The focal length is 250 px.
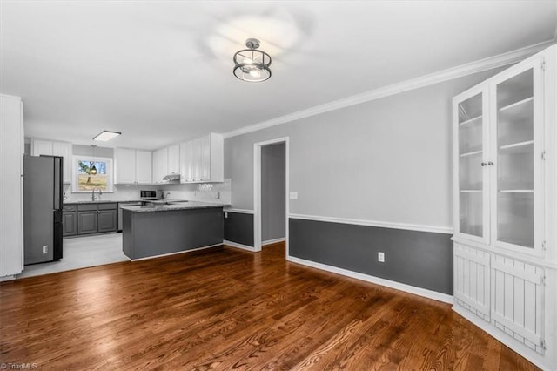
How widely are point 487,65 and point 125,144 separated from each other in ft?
25.7

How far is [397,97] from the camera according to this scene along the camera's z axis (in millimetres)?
3184

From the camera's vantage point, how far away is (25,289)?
10.2 feet

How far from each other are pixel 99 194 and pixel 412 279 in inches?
321

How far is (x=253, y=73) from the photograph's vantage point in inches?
90.0

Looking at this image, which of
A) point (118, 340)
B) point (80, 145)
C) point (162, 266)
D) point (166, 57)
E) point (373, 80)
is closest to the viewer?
point (118, 340)

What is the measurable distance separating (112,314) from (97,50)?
2.55 metres

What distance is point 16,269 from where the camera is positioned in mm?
3414

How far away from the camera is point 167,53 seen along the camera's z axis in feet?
7.84

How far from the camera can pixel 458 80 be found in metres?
2.75

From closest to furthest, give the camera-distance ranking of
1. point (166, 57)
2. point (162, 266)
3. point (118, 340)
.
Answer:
1. point (118, 340)
2. point (166, 57)
3. point (162, 266)

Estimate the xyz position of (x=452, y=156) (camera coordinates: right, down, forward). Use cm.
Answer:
(181, -30, 262)

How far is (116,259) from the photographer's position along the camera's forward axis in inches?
179

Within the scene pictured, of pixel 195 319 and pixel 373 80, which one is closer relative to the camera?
pixel 195 319

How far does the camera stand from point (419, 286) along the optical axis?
2.98 metres

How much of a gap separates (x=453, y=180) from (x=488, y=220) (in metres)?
0.53

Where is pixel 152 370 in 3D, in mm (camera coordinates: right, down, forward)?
(-867, 1275, 1735)

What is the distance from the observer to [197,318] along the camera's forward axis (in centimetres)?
247

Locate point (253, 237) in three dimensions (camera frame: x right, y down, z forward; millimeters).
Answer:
(-505, 1054, 5121)

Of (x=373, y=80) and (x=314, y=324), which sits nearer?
(x=314, y=324)

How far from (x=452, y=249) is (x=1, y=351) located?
4138mm

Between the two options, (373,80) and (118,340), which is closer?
(118,340)

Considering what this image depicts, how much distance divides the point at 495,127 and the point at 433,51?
0.90 m
